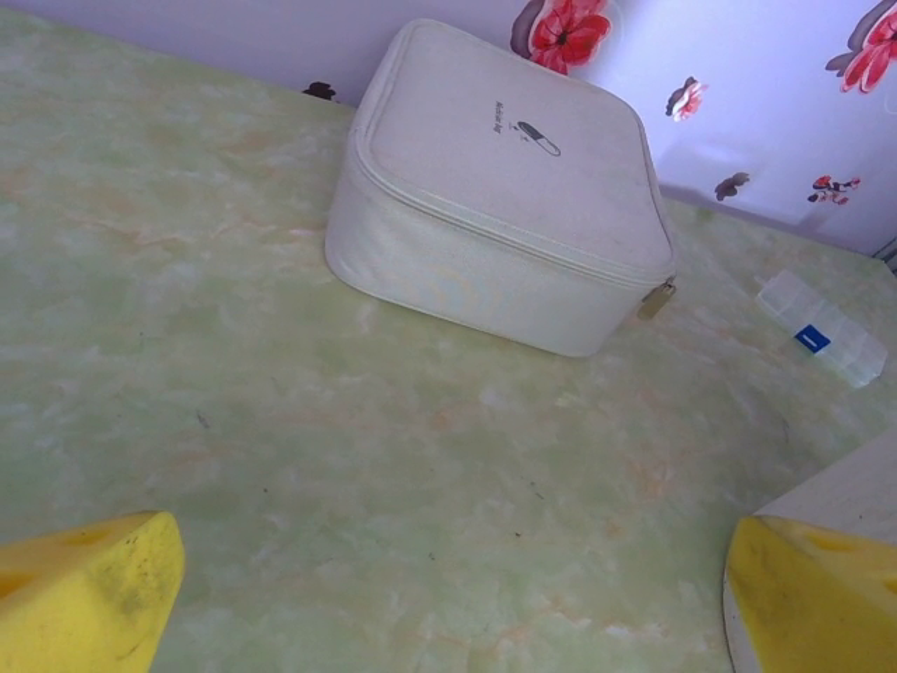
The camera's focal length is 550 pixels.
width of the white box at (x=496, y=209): 22 centimeters
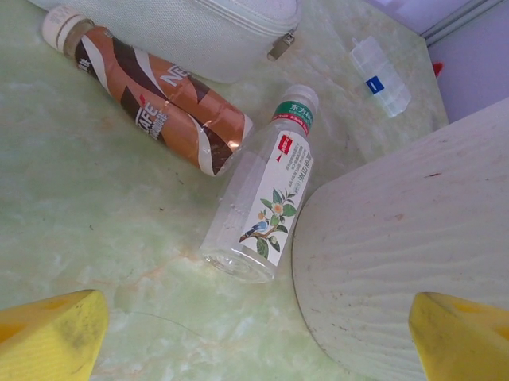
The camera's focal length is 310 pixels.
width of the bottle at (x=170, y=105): 5 centimeters
